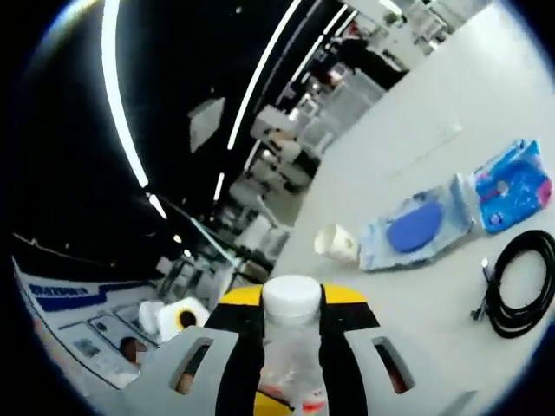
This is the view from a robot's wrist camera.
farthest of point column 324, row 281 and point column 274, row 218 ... point column 274, row 218
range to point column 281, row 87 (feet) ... 14.0
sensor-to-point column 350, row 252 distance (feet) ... 1.1
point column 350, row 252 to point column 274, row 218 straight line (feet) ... 4.6
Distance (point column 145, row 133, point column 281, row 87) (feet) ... 11.9
